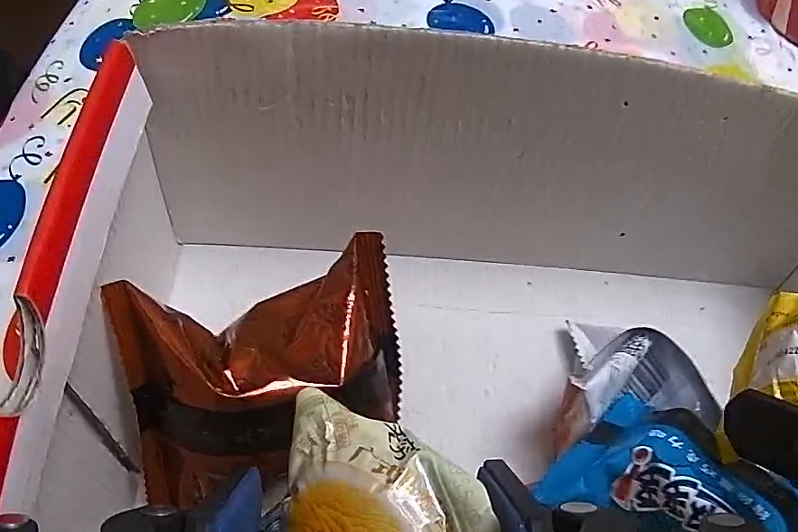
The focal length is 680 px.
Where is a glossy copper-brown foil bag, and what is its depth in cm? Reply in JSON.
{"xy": [248, 372], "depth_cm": 18.4}
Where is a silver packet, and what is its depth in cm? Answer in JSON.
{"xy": [629, 360], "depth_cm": 21.3}
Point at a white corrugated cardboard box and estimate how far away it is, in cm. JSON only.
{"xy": [465, 147], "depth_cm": 22.0}
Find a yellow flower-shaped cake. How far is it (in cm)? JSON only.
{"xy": [384, 527], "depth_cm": 12.5}
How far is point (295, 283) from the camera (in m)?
0.264
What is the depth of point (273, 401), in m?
0.180
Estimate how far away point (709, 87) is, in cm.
18.9
